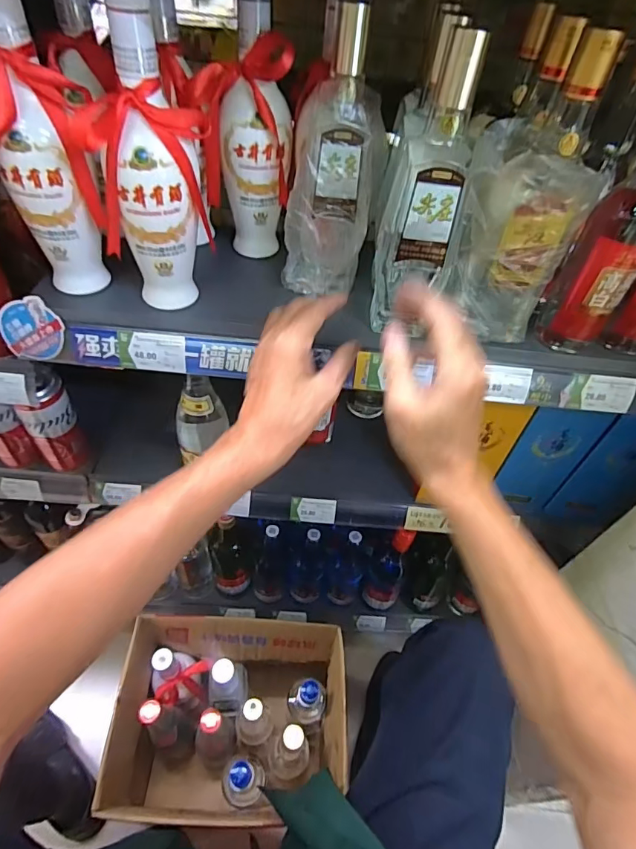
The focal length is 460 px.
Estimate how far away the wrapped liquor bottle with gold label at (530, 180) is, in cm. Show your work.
Edge pixels: (623, 33), (469, 319)
Real size ≈ 30.9 cm
Size in pixels = sqrt((623 - 469)^2 + (319 - 33)^2) = 325 px
Distance = focal length * real size / size in pixels = 460 * 30.9 / 325 = 43.7 cm
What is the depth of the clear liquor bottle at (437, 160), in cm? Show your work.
Edge pixels: (483, 29), (375, 332)
Real size ≈ 29.9 cm
Size in pixels = sqrt((483 - 375)^2 + (332 - 29)^2) = 322 px
Distance = focal length * real size / size in pixels = 460 * 29.9 / 322 = 42.7 cm
